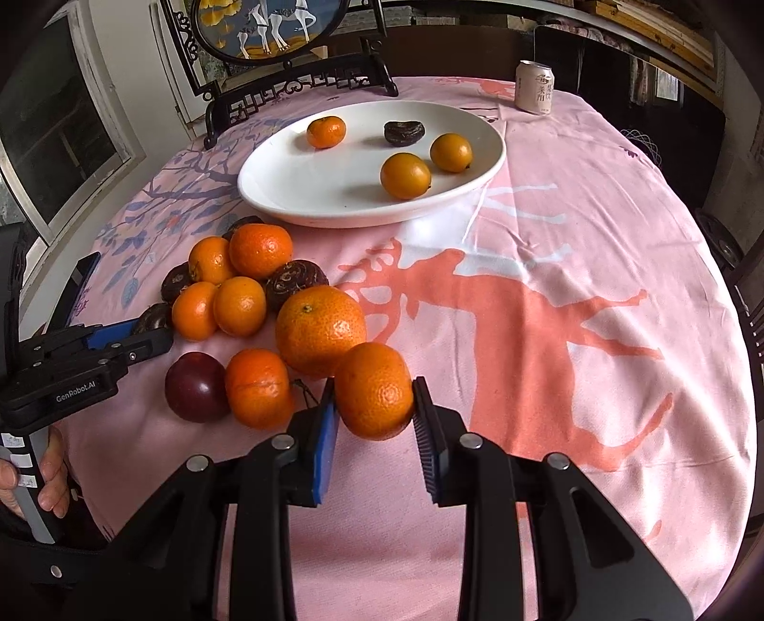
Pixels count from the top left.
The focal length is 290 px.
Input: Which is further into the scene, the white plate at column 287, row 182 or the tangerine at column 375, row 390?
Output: The white plate is deeper.
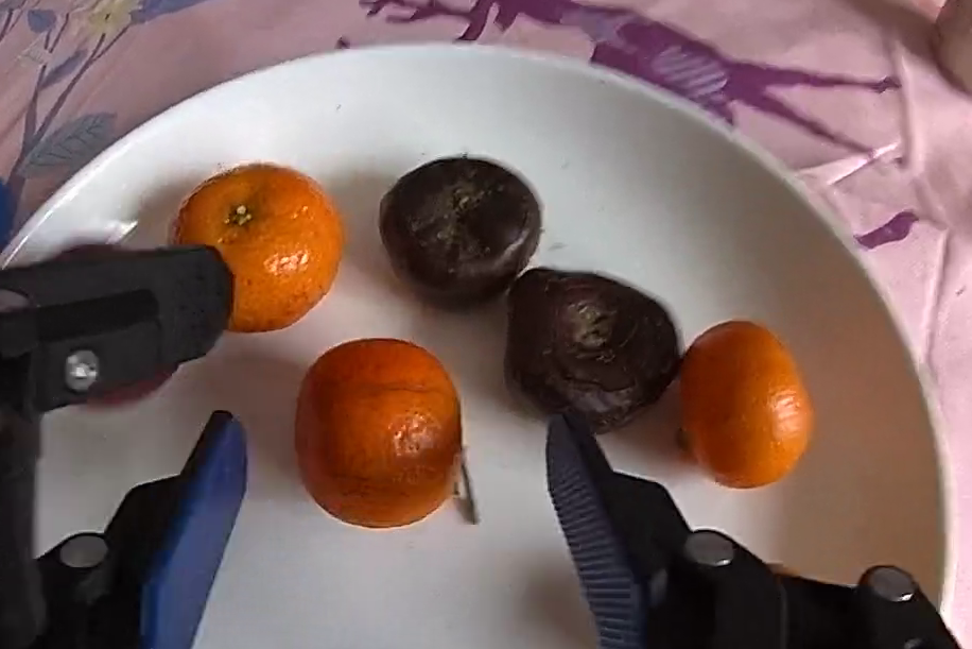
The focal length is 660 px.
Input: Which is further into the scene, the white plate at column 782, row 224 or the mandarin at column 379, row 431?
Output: The white plate is deeper.
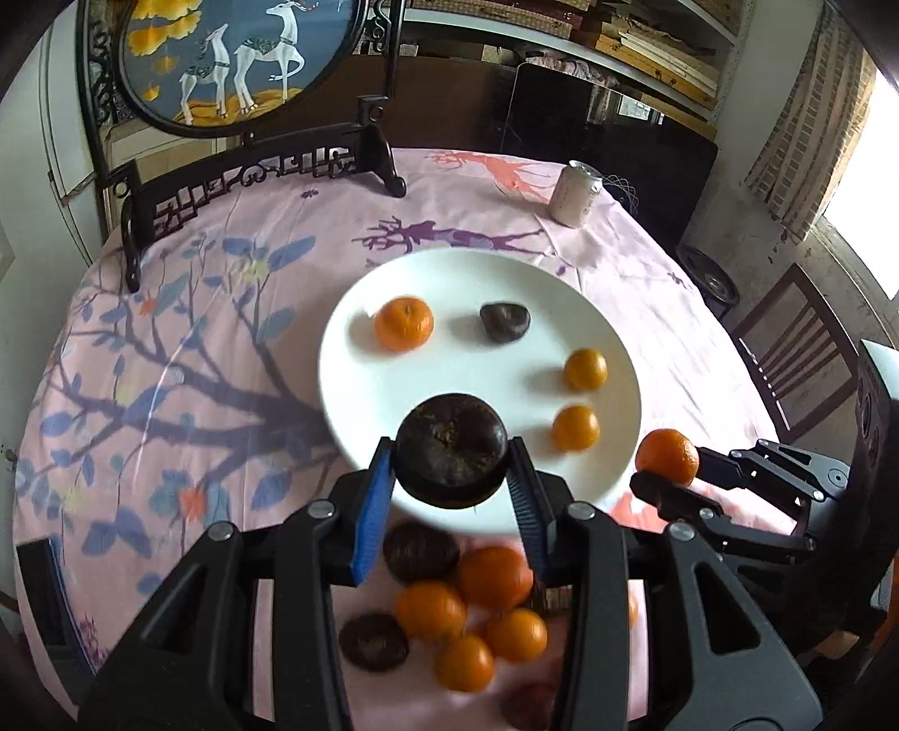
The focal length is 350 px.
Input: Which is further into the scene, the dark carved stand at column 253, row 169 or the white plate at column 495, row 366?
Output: The dark carved stand is deeper.
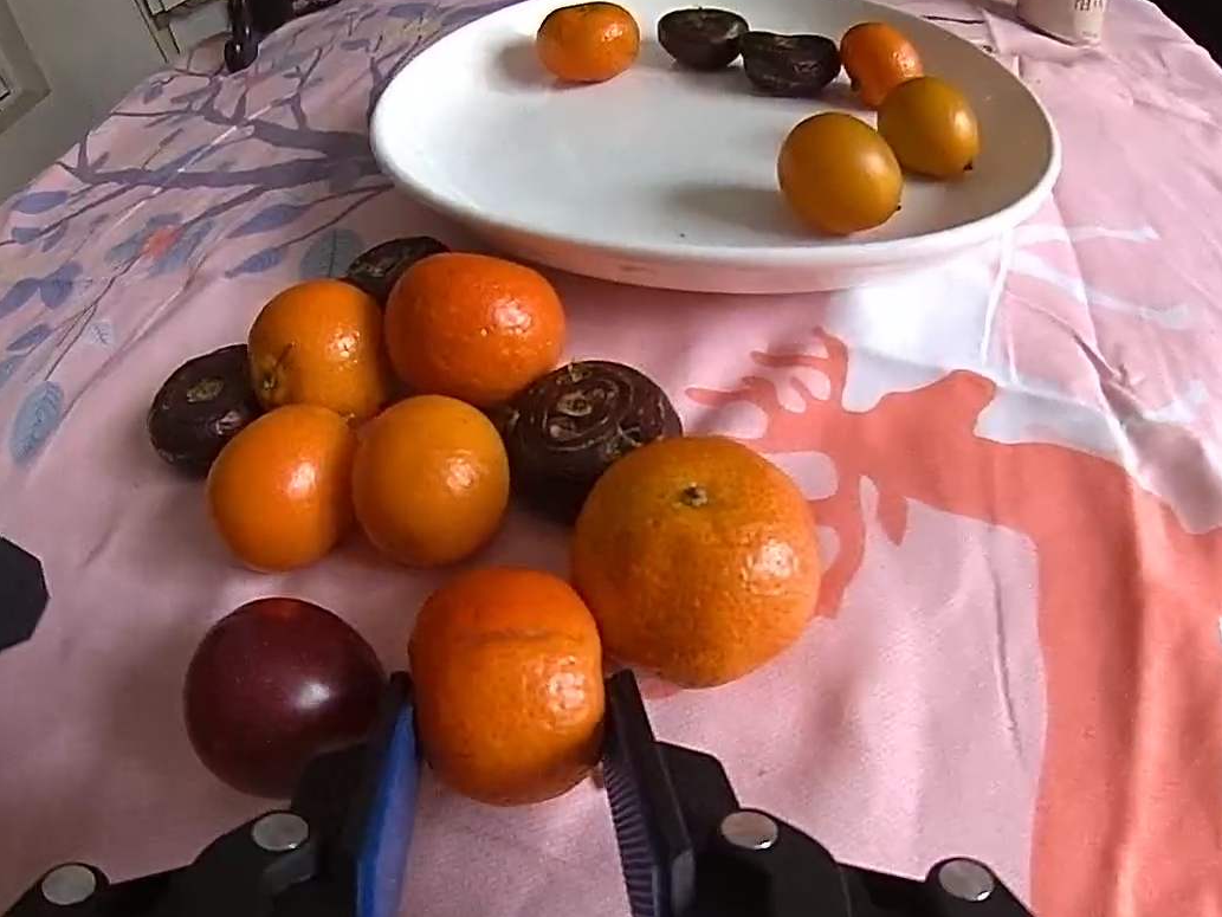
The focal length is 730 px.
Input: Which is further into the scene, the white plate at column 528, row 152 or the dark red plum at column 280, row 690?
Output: The white plate is deeper.
